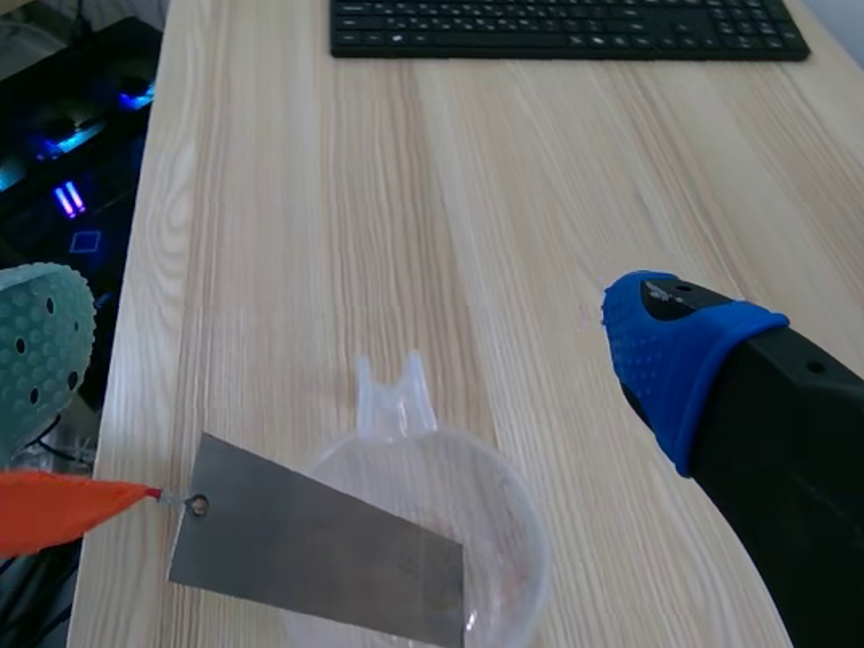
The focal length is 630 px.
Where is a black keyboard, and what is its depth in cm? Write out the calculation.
Pixel: (568, 13)
Endpoints: (328, 11), (792, 15)
Apparent size = sqrt((792 - 328)**2 + (15 - 11)**2) = 464 px
Real size ~ 41.6 cm
Depth = focal length * real size / apparent size = 630 * 41.6 / 464 = 56.5 cm
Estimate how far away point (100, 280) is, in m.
0.956
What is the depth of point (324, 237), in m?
0.401
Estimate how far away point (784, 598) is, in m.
0.076
